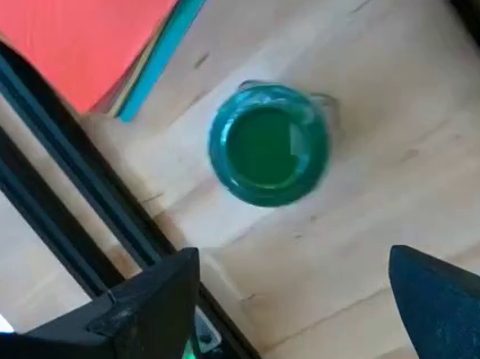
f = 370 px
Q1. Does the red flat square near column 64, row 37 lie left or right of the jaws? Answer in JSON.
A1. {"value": "left"}

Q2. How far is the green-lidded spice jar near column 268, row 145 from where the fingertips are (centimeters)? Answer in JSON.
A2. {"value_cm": 4.3}

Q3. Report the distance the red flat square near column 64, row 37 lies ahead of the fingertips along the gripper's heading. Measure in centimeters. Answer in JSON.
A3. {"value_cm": 14.9}

